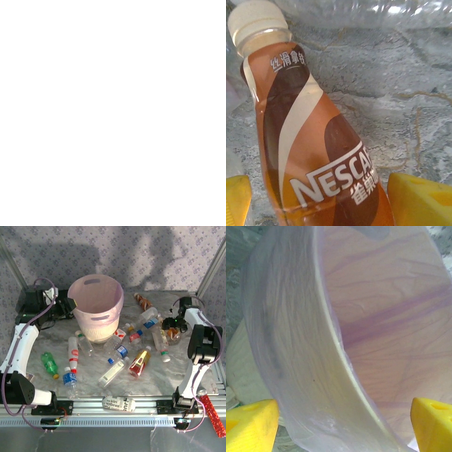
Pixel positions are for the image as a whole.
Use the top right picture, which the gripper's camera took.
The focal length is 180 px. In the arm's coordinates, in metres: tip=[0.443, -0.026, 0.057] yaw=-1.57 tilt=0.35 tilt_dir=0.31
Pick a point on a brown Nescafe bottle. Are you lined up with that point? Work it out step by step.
Brown Nescafe bottle: pixel (307, 155)
Where the gripper would land: (319, 182)
Gap right in the image ≈ -0.003 m
Gap up in the image ≈ 0.020 m
Image right, in the arm's axes = (cos(yaw), sin(yaw)) = (cos(-1.57), sin(-1.57)) = (0.001, -1.000)
Image up, in the arm's axes = (-sin(yaw), cos(yaw)) = (1.000, 0.001)
Move = gap right × image right + gap up × image up = -0.003 × (0.001, -1.000) + 0.020 × (1.000, 0.001) = (0.020, 0.003) m
Target = tip + move = (0.443, -0.026) + (0.020, 0.003) = (0.463, -0.023) m
Length of the move = √(0.020² + 0.003²) = 0.02022 m
Lined up (within 0.02 m)? 0.02022 ≥ 0.02, so no
